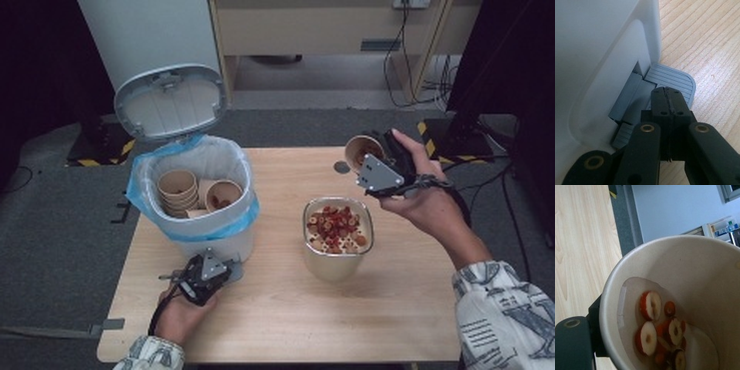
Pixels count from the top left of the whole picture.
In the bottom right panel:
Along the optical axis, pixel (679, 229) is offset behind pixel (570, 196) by 109 centimeters.
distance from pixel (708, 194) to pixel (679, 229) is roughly 37 centimeters
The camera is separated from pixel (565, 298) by 34 centimeters.
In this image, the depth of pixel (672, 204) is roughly 153 centimeters.
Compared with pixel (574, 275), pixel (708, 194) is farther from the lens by 98 centimeters.
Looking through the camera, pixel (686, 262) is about 10 centimeters away.
